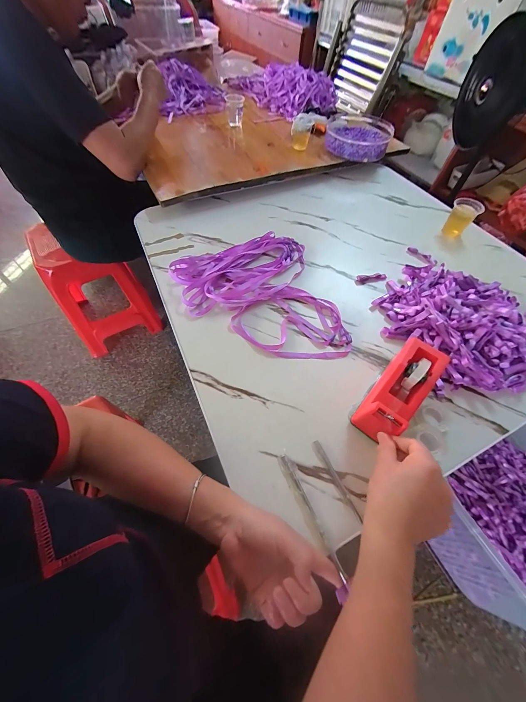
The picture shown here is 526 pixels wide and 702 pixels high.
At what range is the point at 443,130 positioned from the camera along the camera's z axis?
1.53 metres

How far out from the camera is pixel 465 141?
0.99 meters

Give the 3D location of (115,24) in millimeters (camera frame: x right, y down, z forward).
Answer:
(-618, -1362, 1053)

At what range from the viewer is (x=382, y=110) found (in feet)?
5.47

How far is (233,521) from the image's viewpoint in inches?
10.70

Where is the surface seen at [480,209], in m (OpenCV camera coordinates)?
(0.504, -0.327, 0.583)

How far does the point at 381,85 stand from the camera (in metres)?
1.54

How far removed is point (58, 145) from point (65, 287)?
498mm

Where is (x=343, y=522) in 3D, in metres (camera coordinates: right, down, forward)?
(0.096, 0.206, 0.303)

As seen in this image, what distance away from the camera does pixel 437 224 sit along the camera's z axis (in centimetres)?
66.9

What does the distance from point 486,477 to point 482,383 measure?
449mm

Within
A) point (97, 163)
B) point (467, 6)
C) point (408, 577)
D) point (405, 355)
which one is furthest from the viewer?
point (467, 6)

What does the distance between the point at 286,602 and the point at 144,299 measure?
1241 millimetres

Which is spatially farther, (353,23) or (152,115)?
(353,23)

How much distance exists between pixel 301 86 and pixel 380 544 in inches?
52.74

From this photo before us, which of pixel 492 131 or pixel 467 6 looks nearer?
pixel 492 131

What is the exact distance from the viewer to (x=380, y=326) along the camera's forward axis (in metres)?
0.47

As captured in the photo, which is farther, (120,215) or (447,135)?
(447,135)

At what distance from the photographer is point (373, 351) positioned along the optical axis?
44.4 centimetres

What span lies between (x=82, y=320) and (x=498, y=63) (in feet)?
5.86

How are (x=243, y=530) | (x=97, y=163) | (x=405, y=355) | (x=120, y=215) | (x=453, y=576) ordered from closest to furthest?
(x=243, y=530)
(x=405, y=355)
(x=453, y=576)
(x=97, y=163)
(x=120, y=215)

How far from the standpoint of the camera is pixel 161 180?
761mm

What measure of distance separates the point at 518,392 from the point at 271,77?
1374mm
